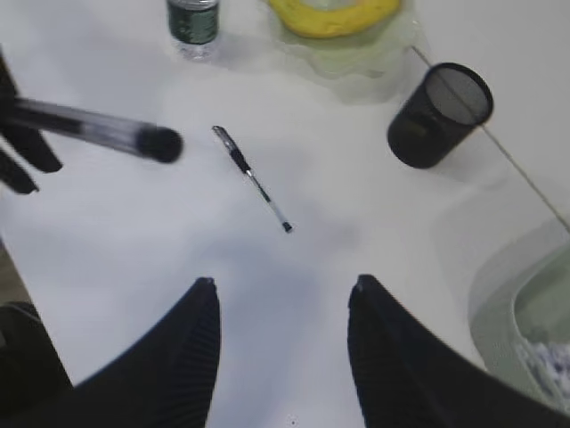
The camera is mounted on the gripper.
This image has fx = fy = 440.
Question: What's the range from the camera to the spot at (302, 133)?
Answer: It's roughly 55 centimetres from the lens.

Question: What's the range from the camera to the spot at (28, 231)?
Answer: It's roughly 44 centimetres from the lens.

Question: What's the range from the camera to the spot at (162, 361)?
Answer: It's roughly 8 centimetres from the lens.

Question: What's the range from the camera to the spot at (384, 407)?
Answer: It's roughly 9 centimetres from the lens.

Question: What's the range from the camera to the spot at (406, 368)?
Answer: It's roughly 7 centimetres from the lens.

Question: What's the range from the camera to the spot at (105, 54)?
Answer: It's roughly 54 centimetres from the lens.

